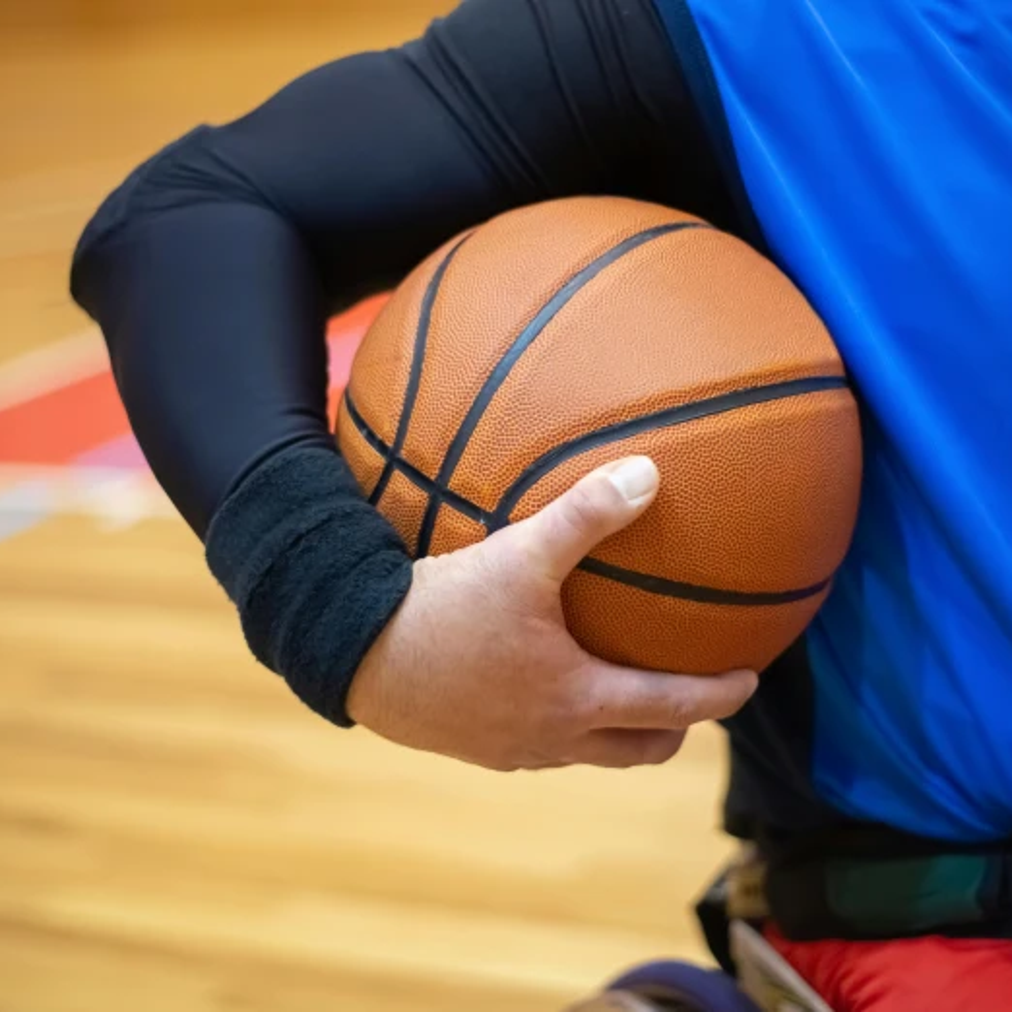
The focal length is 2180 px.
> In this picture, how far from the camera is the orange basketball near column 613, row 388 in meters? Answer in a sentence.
The orange basketball near column 613, row 388 sits 0.973 m from the camera.
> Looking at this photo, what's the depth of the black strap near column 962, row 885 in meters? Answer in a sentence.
The distance from the camera to the black strap near column 962, row 885 comes out to 1.068 m.
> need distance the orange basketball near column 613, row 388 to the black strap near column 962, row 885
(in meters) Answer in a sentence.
distance from the orange basketball near column 613, row 388 to the black strap near column 962, row 885 is roughly 0.308 m
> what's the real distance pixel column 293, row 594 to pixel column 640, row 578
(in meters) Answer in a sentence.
Taking depth into account, pixel column 293, row 594 and pixel column 640, row 578 are 0.154 m apart.
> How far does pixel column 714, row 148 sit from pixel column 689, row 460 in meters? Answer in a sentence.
As the crow flies, pixel column 689, row 460 to pixel column 714, row 148 is 0.172 m.
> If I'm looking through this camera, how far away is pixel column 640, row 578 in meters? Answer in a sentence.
Relative to the camera, pixel column 640, row 578 sits at a depth of 0.972 m.
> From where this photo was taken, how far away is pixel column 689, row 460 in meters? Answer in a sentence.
The z-distance from the camera to pixel column 689, row 460 is 0.970 m.
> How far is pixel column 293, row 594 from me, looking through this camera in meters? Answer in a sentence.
Seen from the camera, pixel column 293, row 594 lies at a depth of 0.962 m.
